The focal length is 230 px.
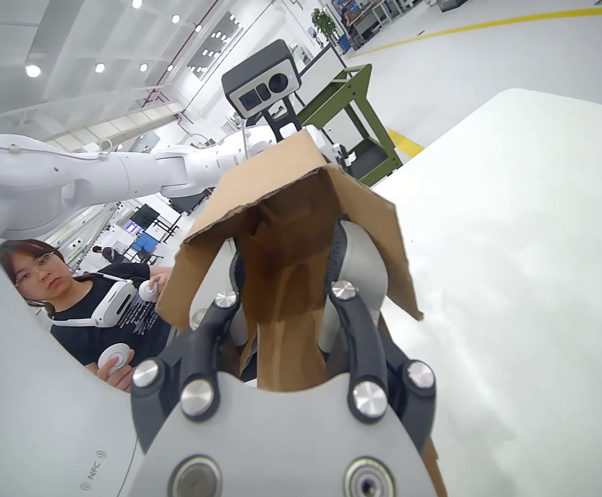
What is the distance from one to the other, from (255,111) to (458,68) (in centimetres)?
240.7

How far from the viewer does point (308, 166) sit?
10.7 centimetres

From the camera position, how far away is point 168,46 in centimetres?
418.8

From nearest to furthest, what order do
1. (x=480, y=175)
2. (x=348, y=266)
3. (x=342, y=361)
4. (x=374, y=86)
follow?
(x=342, y=361) < (x=348, y=266) < (x=480, y=175) < (x=374, y=86)

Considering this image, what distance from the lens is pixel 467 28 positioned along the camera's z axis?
1.97 metres

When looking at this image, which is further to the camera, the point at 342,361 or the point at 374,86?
the point at 374,86

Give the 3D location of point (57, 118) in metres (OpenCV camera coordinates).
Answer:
(-4.055, -2.151, 3.243)

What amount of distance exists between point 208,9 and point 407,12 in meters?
3.85

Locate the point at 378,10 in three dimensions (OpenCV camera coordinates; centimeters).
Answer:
(137.2, -419.2, 359.3)

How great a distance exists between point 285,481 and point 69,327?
2.922ft

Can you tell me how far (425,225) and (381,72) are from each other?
134.86 inches

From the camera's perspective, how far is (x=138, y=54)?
3740mm

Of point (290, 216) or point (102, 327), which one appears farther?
point (102, 327)

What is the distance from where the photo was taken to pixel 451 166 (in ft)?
1.42

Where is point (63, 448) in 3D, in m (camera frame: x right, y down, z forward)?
(-0.245, 0.209, 0.204)

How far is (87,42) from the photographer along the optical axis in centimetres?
282.9

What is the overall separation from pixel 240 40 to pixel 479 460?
6358mm

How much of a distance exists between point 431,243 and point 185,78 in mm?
6320

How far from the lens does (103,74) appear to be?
345.4 cm

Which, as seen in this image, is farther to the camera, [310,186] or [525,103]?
[525,103]

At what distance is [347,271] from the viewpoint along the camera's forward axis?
9.4 cm

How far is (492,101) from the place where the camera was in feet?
1.46

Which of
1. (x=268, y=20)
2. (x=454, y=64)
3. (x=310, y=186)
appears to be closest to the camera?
(x=310, y=186)
